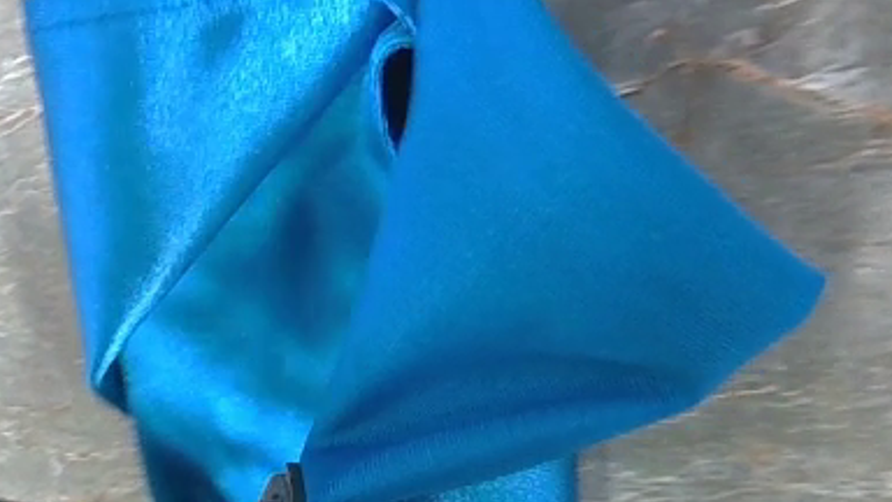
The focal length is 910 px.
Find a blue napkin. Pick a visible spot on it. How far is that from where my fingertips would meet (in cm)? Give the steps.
Where the fingertips would meet: pixel (316, 499), depth ≈ 14.9 cm
Blue napkin: pixel (386, 340), depth ≈ 12.6 cm
Ahead = object depth - fingertip depth = 12.6 - 14.9 = -2.3 cm
Right of the fingertips ≈ 1.0 cm
Down from the fingertips ≈ -2.5 cm
Total distance = sqrt(ahead^2 + right^2 + down^2) = sqrt((-2.3)^2 + 1.0^2 + (-2.5)^2) = 3.5 cm
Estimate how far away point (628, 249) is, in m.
0.114
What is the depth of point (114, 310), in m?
0.166
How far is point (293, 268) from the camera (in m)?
0.151
